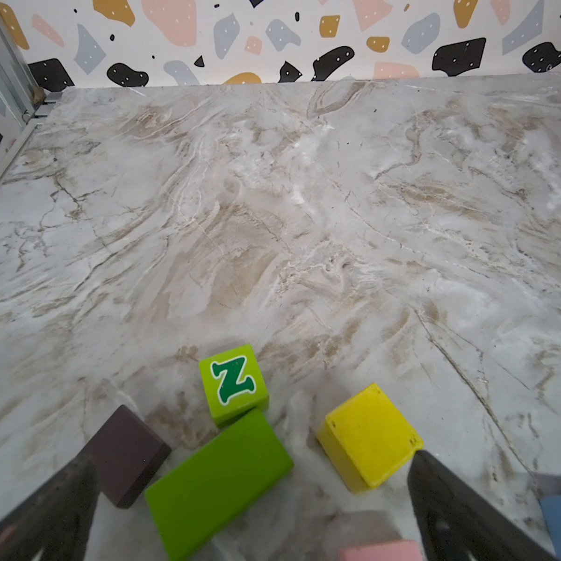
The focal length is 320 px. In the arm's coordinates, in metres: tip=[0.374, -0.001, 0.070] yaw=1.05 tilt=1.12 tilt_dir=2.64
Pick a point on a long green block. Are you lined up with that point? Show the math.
Long green block: at (219, 485)
Spot straight below the gripper: (256, 491)
Error right in the image: about -0.015 m
Error up in the image: about 0.002 m
Image right, in the arm's axes = (cos(yaw), sin(yaw)) = (cos(1.05), sin(1.05)) = (0.498, 0.867)
Image up, in the arm's axes = (-sin(yaw), cos(yaw)) = (-0.867, 0.498)
Move = error right * image right + error up * image up = -0.015 * (0.498, 0.867) + 0.002 * (-0.867, 0.498) = (-0.009, -0.012) m
New position = tip + move = (0.374, -0.001) + (-0.009, -0.012) = (0.365, -0.013) m
Distance to move = sqrt((-0.009)^2 + (-0.012)^2) = 0.015 m
Lined up (within 0.02 m)? 0.015 < 0.02, so yes
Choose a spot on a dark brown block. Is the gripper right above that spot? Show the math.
Dark brown block: at (126, 455)
Spot straight below the gripper: (256, 491)
Error right in the image: about -0.057 m
Error up in the image: about 0.013 m
Image right, in the arm's axes = (cos(yaw), sin(yaw)) = (cos(1.05), sin(1.05)) = (0.498, 0.867)
Image up, in the arm's axes = (-sin(yaw), cos(yaw)) = (-0.867, 0.498)
Move = error right * image right + error up * image up = -0.057 * (0.498, 0.867) + 0.013 * (-0.867, 0.498) = (-0.040, -0.043) m
New position = tip + move = (0.374, -0.001) + (-0.040, -0.043) = (0.334, -0.044) m
Distance to move = sqrt((-0.040)^2 + (-0.043)^2) = 0.059 m
Lined up (within 0.02 m)? 0.059 >= 0.02, so no
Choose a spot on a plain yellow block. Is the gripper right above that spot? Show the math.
Plain yellow block: at (368, 437)
Spot straight below the gripper: (256, 491)
Error right in the image: about 0.045 m
Error up in the image: about 0.016 m
Image right, in the arm's axes = (cos(yaw), sin(yaw)) = (cos(1.05), sin(1.05)) = (0.498, 0.867)
Image up, in the arm's axes = (-sin(yaw), cos(yaw)) = (-0.867, 0.498)
Move = error right * image right + error up * image up = 0.045 * (0.498, 0.867) + 0.016 * (-0.867, 0.498) = (0.009, 0.047) m
New position = tip + move = (0.374, -0.001) + (0.009, 0.047) = (0.383, 0.046) m
Distance to move = sqrt(0.009^2 + 0.047^2) = 0.048 m
Lined up (within 0.02 m)? 0.048 >= 0.02, so no
